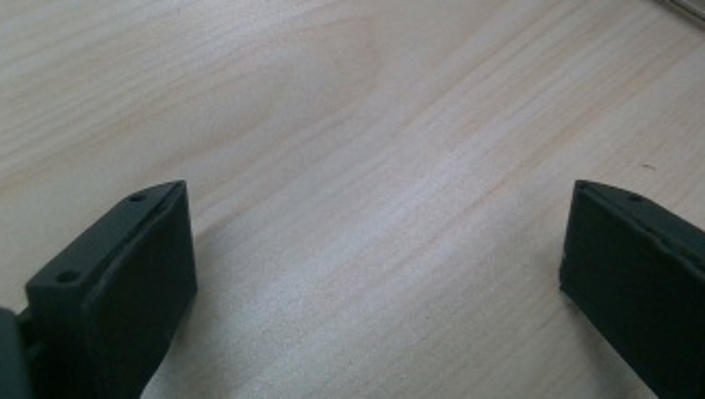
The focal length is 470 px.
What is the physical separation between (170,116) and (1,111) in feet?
0.15

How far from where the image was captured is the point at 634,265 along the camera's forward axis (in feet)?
0.25

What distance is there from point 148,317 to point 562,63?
0.13m

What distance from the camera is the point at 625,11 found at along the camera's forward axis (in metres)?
0.15

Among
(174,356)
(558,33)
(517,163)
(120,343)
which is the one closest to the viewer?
(120,343)

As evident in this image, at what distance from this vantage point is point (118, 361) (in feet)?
0.21

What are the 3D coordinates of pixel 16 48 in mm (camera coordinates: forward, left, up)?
(133, 100, 45)

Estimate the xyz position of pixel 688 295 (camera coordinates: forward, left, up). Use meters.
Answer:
(0.067, -0.046, -0.013)

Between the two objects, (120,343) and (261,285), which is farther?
(261,285)

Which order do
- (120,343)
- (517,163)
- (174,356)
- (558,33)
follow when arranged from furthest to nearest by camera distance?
(558,33)
(517,163)
(174,356)
(120,343)

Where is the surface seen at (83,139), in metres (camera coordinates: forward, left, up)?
(0.121, 0.071, 0.016)

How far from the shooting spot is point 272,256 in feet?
0.36

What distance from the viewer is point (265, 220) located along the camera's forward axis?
4.46 inches

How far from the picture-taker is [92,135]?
0.12 m

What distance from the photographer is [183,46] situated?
136 mm

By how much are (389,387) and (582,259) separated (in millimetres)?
45

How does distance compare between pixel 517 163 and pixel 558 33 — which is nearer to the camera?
pixel 517 163

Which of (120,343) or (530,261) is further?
(530,261)

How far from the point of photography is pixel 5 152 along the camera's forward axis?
0.12m

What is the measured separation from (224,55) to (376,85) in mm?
46

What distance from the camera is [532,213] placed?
0.12 metres

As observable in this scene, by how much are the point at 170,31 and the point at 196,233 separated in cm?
6.8

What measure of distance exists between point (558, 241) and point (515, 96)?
0.142 ft
